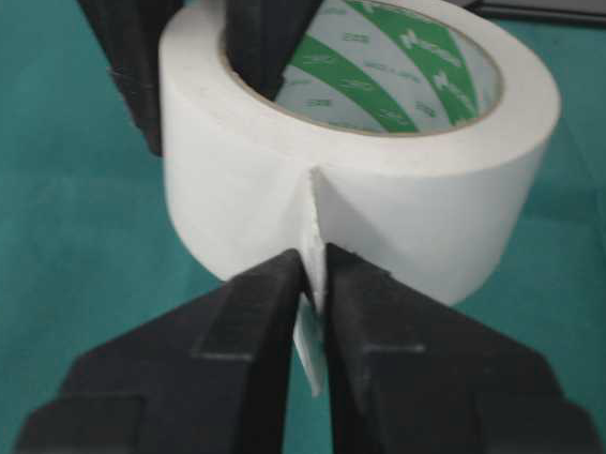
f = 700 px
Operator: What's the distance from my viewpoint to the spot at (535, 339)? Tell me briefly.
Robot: Roughly 371 millimeters.
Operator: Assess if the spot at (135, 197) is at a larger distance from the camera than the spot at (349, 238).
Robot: Yes.
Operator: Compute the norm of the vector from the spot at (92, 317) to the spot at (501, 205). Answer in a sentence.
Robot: The distance is about 277 millimeters.
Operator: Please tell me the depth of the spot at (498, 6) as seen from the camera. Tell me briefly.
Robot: 634 millimeters.
